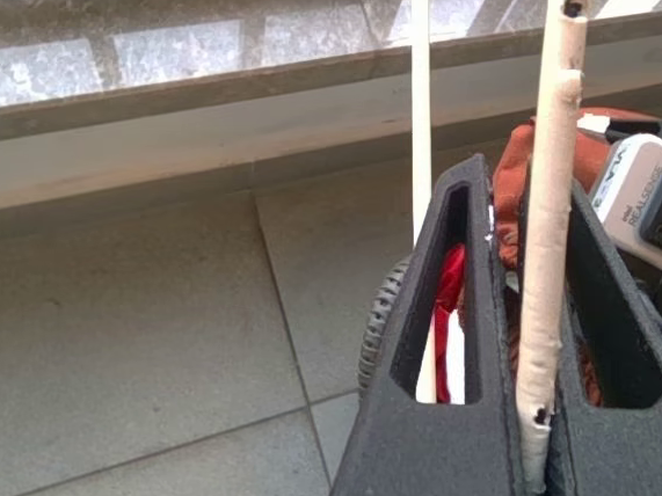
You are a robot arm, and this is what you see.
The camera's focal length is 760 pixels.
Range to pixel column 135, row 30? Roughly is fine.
23 in

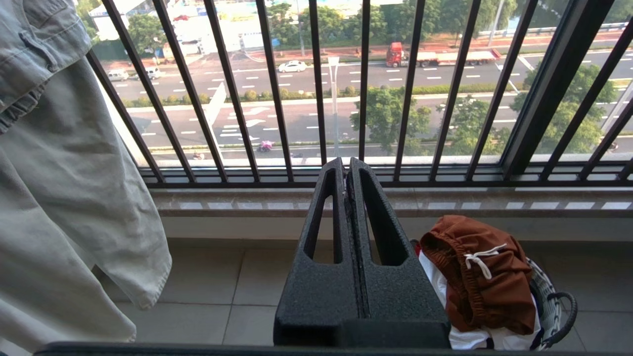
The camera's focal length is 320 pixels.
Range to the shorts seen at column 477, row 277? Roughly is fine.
31 in

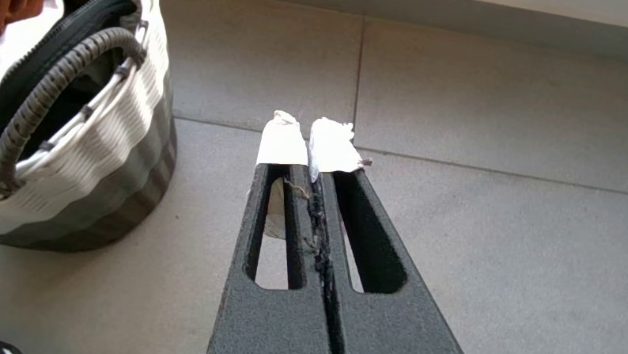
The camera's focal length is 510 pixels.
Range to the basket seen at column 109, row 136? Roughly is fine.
15 in

